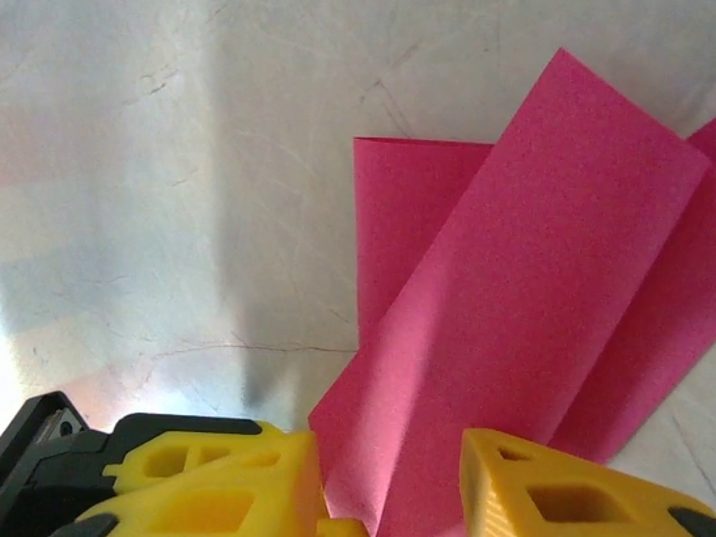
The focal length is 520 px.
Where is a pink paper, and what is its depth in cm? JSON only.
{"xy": [526, 279], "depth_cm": 8.6}
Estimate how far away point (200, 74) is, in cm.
13.4
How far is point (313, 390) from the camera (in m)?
0.143
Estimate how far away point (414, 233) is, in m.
0.103
